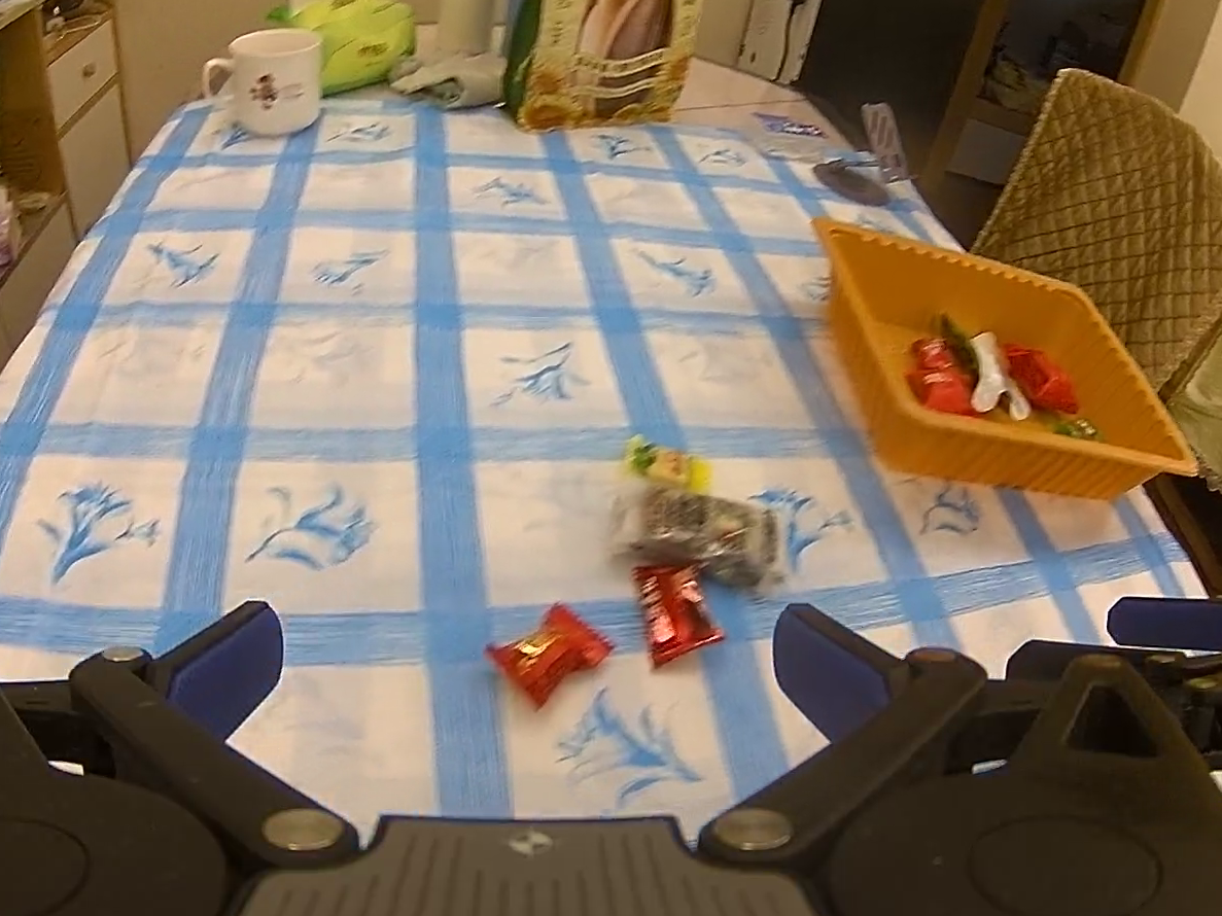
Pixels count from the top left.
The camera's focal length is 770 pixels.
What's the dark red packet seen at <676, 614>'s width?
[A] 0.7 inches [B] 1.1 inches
[B]
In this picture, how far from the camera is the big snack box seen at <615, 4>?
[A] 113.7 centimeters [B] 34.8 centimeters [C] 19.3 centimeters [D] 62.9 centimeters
[D]
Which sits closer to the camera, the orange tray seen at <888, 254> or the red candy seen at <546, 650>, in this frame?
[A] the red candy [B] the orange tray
[A]
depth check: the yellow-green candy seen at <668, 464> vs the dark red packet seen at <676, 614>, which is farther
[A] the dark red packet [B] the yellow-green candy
[B]
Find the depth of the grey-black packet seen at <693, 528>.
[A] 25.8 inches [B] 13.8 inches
[B]
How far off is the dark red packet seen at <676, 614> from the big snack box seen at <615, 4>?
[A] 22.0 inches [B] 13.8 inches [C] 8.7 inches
[A]
